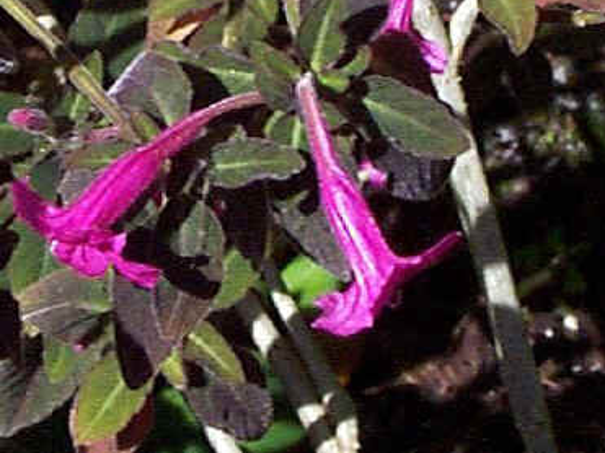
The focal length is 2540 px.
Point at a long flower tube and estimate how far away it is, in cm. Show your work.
Position in the image: (354, 235)
Opposite edges: (305, 75), (370, 326)
Size in pixels = √((370 − 305)² + (326 − 75)²) = 259 px
Actual size ≈ 4.5 cm
Distance = focal length × actual size ÷ size in pixels = 2540 × 4.5 ÷ 259 = 44.1 cm
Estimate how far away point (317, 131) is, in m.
0.439
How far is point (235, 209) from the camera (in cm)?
46.1
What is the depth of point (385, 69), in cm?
46.2
